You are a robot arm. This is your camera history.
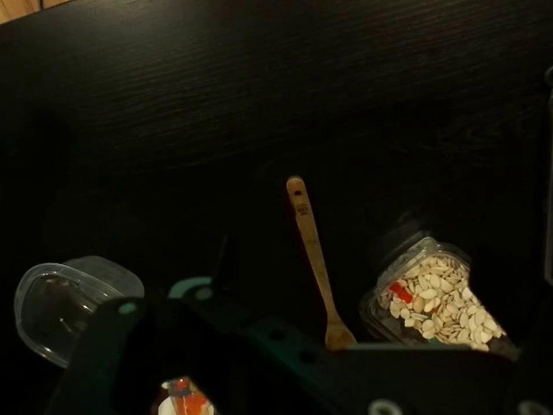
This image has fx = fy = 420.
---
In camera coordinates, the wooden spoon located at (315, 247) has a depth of 54 cm.
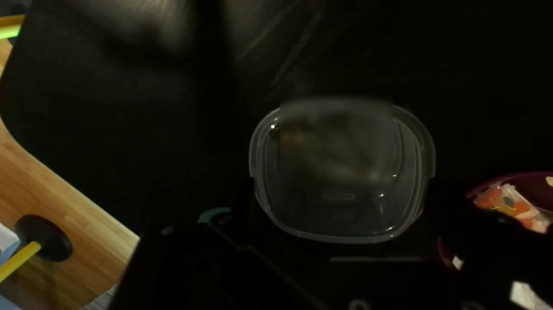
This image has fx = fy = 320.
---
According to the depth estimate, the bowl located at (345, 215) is 37 cm from the camera.
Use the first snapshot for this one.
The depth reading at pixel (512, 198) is 48 cm.
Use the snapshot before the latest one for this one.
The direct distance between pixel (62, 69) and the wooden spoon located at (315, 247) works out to 38 cm.
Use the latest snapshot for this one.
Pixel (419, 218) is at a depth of 40 cm.
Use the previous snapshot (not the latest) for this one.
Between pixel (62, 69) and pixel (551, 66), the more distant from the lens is pixel (62, 69).
